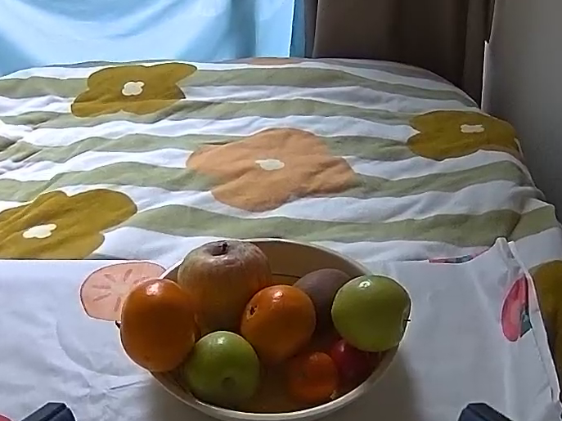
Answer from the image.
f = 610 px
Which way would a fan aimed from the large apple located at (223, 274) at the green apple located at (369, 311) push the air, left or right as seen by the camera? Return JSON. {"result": "right"}
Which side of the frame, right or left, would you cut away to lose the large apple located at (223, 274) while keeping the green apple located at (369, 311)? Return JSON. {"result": "left"}
